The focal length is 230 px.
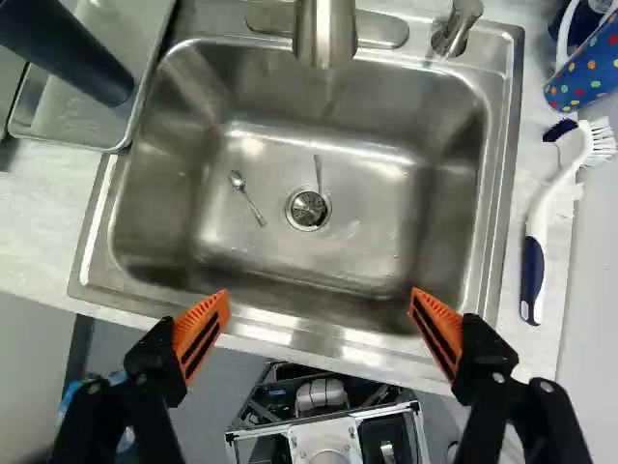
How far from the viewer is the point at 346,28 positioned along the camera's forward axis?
0.167m

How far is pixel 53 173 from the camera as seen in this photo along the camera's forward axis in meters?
0.369

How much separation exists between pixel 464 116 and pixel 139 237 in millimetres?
594

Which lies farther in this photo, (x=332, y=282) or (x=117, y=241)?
(x=332, y=282)

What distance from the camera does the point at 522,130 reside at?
336 millimetres

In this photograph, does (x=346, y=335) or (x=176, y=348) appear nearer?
(x=176, y=348)

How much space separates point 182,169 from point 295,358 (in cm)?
41.9

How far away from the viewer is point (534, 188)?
327 mm

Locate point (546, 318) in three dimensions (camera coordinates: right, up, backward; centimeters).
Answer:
(31.4, -10.5, -30.9)

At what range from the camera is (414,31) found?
0.356m

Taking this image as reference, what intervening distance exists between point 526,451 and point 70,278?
1.780ft

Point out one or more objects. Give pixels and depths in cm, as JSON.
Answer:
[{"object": "sink", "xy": [396, 232], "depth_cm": 53.5}, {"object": "dish brush", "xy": [543, 217], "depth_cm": 31.4}]

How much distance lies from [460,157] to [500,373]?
388mm

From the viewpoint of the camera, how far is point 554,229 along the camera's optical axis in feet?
1.062

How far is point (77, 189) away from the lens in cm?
36.7

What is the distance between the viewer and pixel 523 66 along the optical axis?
0.344 m

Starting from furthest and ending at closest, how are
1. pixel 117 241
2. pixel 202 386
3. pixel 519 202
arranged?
pixel 202 386
pixel 117 241
pixel 519 202

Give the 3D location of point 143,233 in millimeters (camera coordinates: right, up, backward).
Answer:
(-312, 15, -412)
